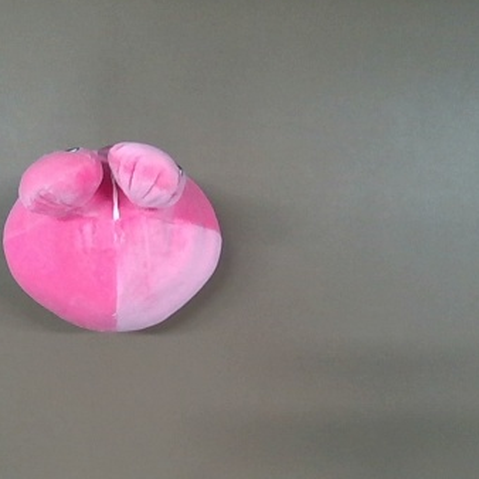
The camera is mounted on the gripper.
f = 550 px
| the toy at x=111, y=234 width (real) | 18.1 cm |
